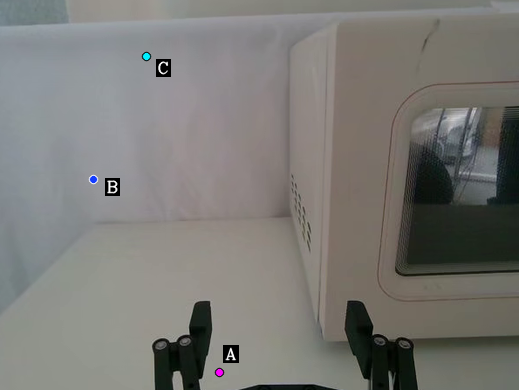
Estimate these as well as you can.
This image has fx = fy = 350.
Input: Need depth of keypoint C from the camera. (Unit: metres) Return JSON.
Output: {"answer_m": 0.474}
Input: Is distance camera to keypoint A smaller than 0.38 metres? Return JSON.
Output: {"answer": true}
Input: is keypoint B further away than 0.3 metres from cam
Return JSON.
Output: {"answer": true}
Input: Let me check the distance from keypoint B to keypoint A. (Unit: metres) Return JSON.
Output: {"answer_m": 0.371}
